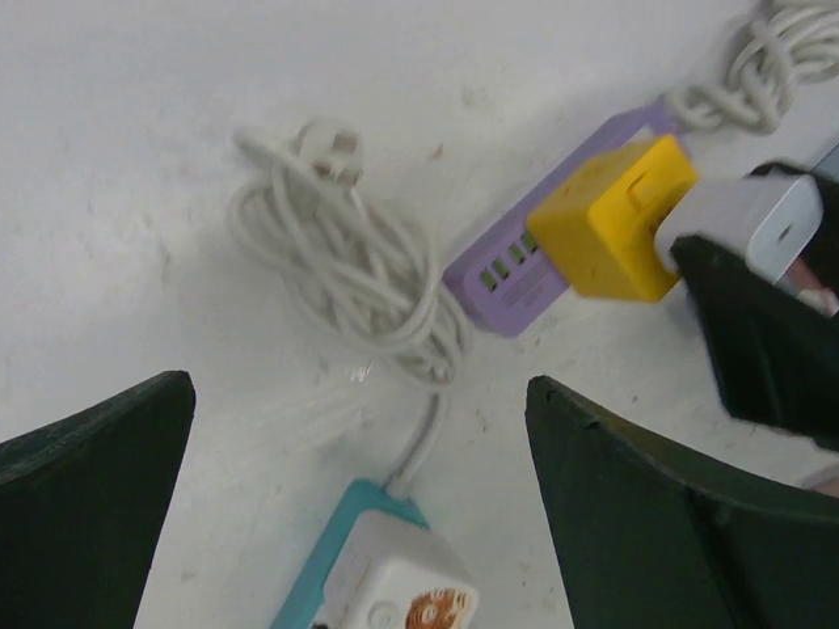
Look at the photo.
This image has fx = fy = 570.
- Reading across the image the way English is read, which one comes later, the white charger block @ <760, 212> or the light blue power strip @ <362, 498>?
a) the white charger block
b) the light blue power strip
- a)
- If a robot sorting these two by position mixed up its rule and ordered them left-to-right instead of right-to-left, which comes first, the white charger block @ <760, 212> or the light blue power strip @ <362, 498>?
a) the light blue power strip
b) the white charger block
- a)
